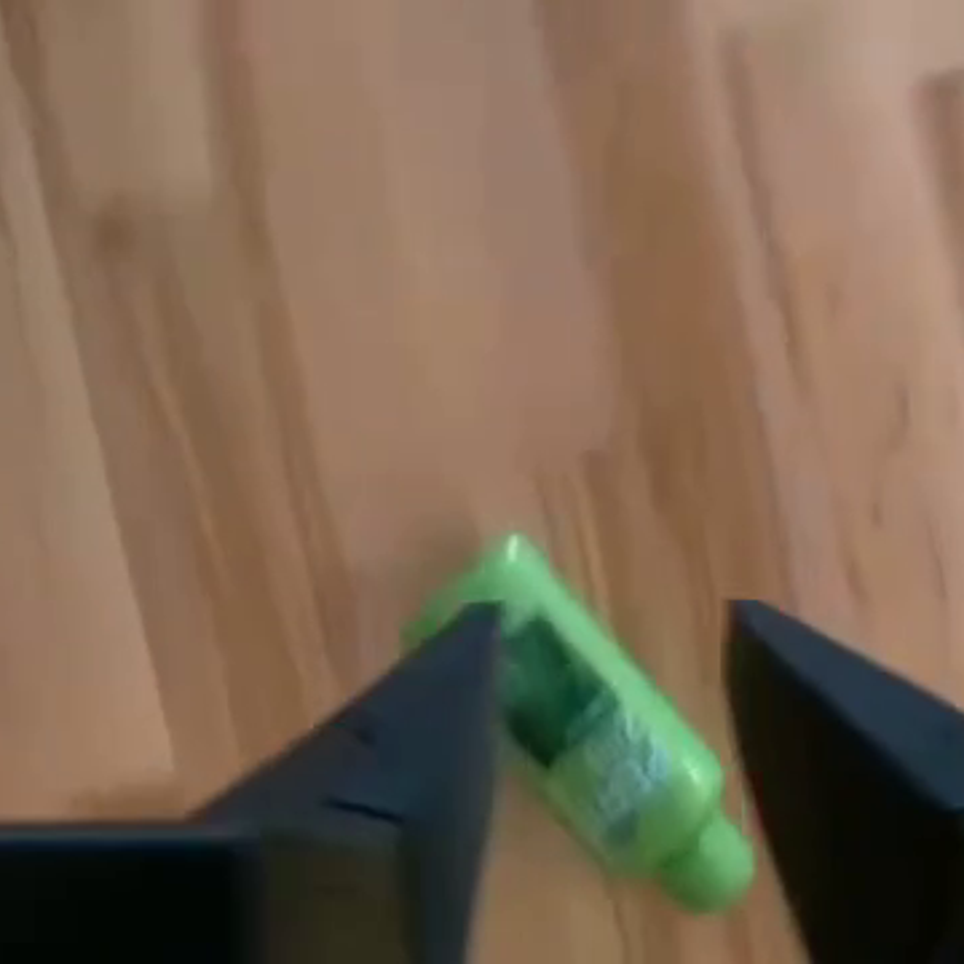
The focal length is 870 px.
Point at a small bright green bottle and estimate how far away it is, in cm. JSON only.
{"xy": [625, 772], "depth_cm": 19.1}
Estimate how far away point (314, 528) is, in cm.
21.8
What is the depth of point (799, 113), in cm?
22.7
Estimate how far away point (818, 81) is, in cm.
22.7
